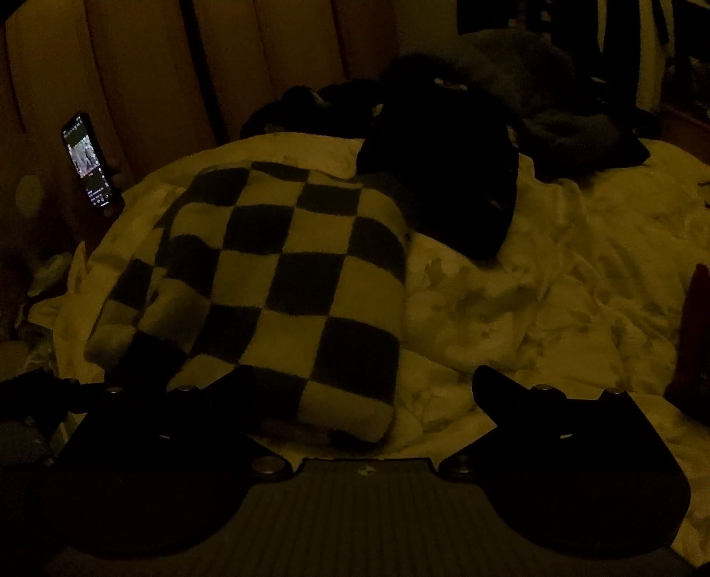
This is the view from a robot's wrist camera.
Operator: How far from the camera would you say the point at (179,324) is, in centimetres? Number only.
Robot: 19.2
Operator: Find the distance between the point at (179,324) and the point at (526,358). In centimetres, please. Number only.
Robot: 30.6
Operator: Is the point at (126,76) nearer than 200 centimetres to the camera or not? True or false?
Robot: True.
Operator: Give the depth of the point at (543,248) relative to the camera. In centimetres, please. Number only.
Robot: 37.6
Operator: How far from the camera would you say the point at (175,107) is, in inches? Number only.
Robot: 40.2
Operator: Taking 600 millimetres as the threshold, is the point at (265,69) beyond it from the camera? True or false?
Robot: True.
